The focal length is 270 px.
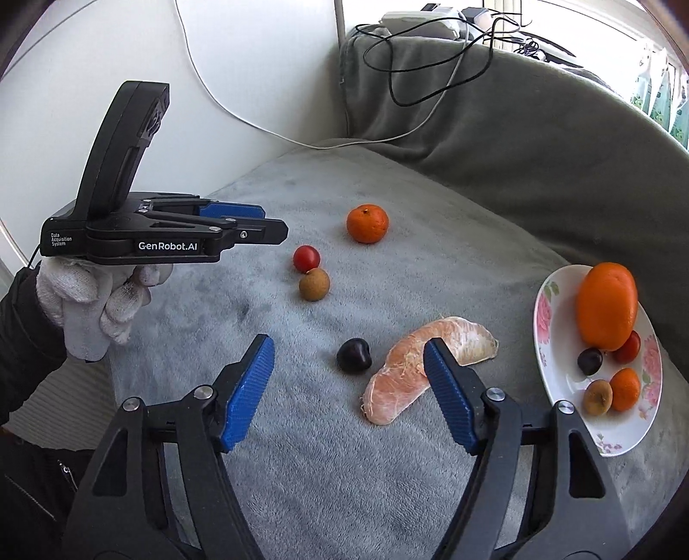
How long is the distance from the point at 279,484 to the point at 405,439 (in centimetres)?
8.7

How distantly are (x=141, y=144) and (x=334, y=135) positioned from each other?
0.40 metres

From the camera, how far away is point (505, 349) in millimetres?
175

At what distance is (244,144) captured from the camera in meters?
0.36

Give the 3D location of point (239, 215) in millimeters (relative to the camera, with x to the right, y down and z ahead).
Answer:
(-92, -49, 213)

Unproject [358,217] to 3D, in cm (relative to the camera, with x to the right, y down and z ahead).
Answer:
(1.2, -5.2, 25.0)

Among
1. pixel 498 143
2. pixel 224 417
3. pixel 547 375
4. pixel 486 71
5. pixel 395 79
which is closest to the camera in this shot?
pixel 224 417

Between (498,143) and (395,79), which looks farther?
(395,79)

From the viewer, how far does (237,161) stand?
0.37 metres

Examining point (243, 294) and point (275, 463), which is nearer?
point (275, 463)

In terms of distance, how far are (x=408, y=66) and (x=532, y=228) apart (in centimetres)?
26.9

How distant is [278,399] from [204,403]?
0.11m

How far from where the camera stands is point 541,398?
0.14 metres

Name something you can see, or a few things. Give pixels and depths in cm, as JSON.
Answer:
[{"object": "floral white plate", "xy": [547, 345], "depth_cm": 15.1}, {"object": "dark plum", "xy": [353, 354], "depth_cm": 17.4}]

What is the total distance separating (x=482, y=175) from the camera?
11.78 inches

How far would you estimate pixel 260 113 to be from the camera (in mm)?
345

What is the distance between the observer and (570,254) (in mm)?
236

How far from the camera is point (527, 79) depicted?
174mm
